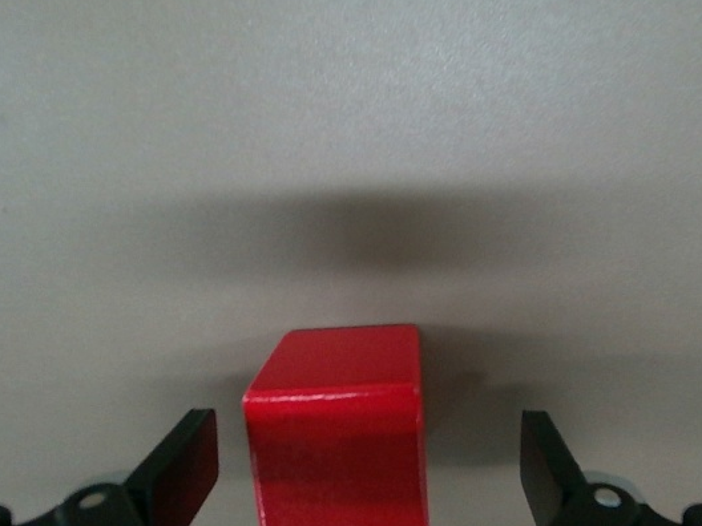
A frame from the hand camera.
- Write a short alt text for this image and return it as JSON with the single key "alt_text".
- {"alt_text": "A glossy red block on a plain greyish surface, between two black gripper fingers"}
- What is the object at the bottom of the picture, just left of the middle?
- It is a glossy red block with slightly rounded edges.
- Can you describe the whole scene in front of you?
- A shiny red block sits on a plain, greyish surface with soft shadows around it. My two black gripper fingers are on either side of it, spread apart. Nothing else is in view.
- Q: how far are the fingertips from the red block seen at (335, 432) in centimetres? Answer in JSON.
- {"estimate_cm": 4.0}
